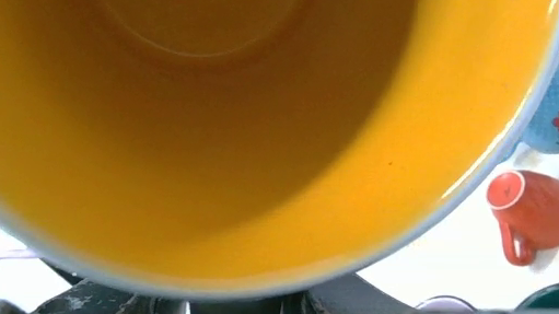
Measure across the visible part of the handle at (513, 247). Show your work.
True size ≈ 3.4 cm
Edges: (501, 235), (530, 264)
Size in pixels = √((530 − 501)² + (264 − 235)²) = 41 px
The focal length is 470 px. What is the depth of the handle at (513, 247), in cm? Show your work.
Depth = focal length × true size ÷ size in pixels = 470 × 3.4 ÷ 41 = 39.0 cm
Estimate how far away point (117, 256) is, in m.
0.069
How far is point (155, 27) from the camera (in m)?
0.127
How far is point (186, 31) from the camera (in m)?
0.131
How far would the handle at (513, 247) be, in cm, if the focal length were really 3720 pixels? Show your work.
Depth = focal length × true size ÷ size in pixels = 3720 × 3.4 ÷ 41 = 308.5 cm
